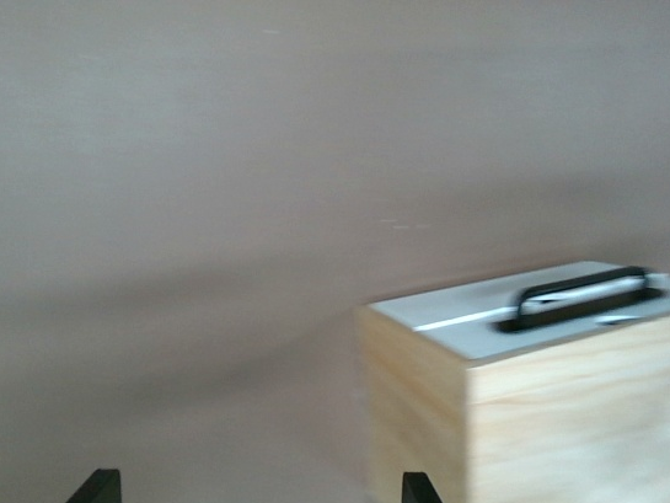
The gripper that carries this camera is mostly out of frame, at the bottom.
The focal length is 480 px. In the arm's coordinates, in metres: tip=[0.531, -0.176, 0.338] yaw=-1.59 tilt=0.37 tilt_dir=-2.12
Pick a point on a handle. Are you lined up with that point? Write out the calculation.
Handle: pixel (524, 320)
Spot straight below the gripper: (173, 275)
Gap right in the image ≈ 0.310 m
Gap up in the image ≈ -0.040 m
Image right, in the arm's axes = (cos(yaw), sin(yaw)) = (cos(-1.59), sin(-1.59)) = (-0.019, -1.000)
Image up, in the arm's axes = (-sin(yaw), cos(yaw)) = (1.000, -0.019)
Move = gap right × image right + gap up × image up = 0.310 × (-0.019, -1.000) + (-0.040) × (1.000, -0.019) = (-0.046, -0.309) m
New position = tip + move = (0.531, -0.176) + (-0.046, -0.309) = (0.485, -0.485) m
Length of the move = √((-0.046)² + (-0.309)²) = 0.312 m
Lined up (within 0.02 m)? 0.312 ≥ 0.02, so no
